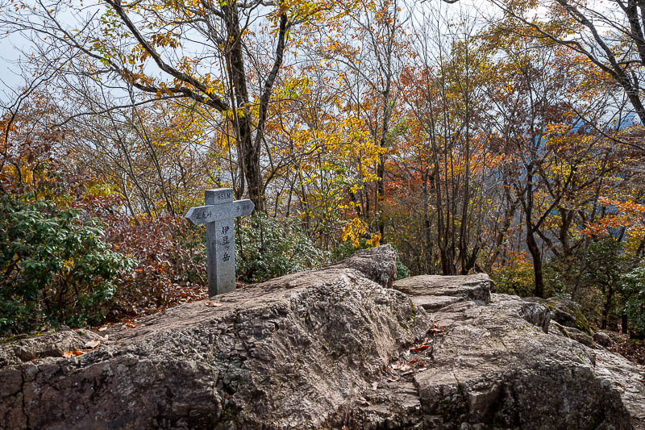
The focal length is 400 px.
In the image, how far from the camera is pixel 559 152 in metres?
13.1

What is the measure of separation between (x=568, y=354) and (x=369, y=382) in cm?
173

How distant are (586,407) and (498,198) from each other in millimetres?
15718

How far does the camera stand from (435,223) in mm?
14117

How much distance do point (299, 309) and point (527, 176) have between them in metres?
12.5

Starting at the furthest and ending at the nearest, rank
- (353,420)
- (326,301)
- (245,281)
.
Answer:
1. (245,281)
2. (326,301)
3. (353,420)

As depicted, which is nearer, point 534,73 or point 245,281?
point 245,281

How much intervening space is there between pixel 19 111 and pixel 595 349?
487 inches

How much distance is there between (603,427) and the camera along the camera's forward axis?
10.5ft

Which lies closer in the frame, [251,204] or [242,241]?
[251,204]

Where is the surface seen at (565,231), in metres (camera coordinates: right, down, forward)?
(9.74, 0.68, 16.06)

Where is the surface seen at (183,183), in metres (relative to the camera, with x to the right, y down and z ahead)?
(-4.44, -1.00, 12.80)

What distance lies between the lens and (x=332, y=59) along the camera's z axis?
13227 mm

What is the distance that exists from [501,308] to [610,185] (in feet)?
35.1

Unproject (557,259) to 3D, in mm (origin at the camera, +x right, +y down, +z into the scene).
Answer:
(9151, 1727, 15609)

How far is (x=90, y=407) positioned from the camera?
2.59 meters

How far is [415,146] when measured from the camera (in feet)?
48.2

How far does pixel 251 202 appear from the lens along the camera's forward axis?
5879mm

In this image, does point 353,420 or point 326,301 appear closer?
point 353,420

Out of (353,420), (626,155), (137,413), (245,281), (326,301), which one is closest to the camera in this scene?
(137,413)

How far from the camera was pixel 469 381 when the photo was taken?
3.27 metres

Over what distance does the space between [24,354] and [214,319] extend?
1.28 metres

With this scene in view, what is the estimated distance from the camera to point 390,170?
1662 centimetres
